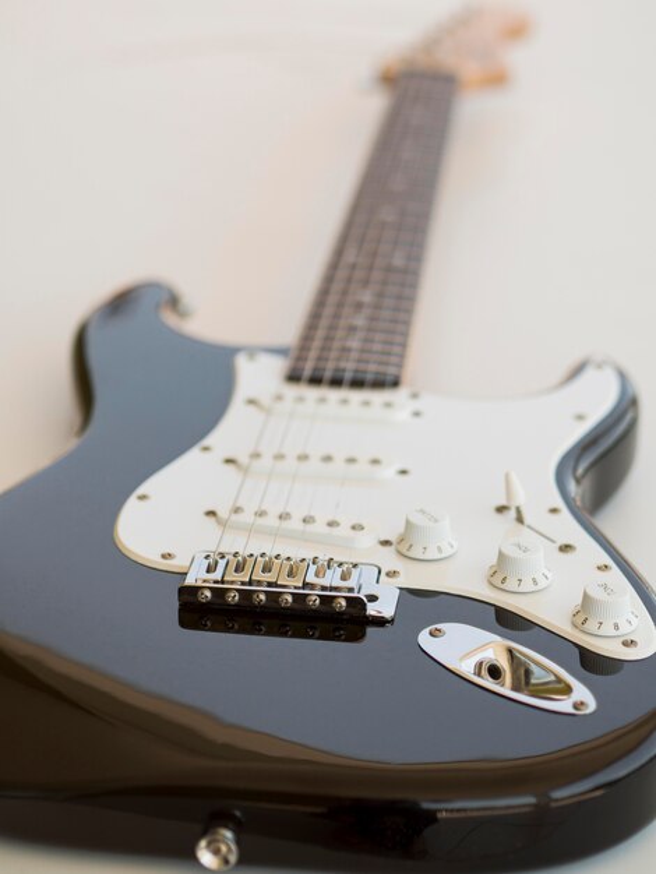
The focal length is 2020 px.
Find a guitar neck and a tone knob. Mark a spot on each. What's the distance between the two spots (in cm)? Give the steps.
Guitar neck: at (378, 247), depth ~ 110.1 cm
Tone knob: at (606, 609), depth ~ 78.7 cm
Offset in the image plane ~ 18.8 cm
Depth offset = 110.1 - 78.7 = 31.4 cm
Straight-line distance = sqrt(offset in the image plane**2 + depth offset**2) = sqrt(18.8**2 + 31.4**2) = 36.6 cm
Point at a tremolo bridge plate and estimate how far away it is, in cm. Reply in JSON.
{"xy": [288, 588], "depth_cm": 80.9}
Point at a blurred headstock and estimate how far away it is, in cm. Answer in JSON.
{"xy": [465, 48], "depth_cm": 142.9}
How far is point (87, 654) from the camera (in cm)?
78.2
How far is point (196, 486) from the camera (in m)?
0.886
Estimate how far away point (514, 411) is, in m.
0.941
